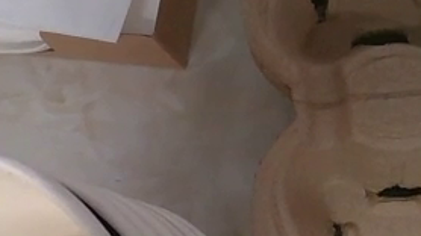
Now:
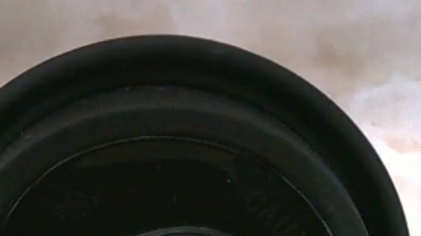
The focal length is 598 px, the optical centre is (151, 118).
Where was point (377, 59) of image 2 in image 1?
out of view
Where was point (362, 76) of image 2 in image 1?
out of view
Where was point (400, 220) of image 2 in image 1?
out of view
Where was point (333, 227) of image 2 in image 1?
out of view
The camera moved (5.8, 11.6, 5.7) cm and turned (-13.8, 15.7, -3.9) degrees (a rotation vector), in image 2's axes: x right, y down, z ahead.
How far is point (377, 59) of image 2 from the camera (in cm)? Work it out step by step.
In image 1: out of view, so can't triangulate
Depth by eye: about 23.8 cm
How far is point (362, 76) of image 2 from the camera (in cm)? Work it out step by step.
In image 1: out of view, so can't triangulate
Depth by eye: about 23.9 cm
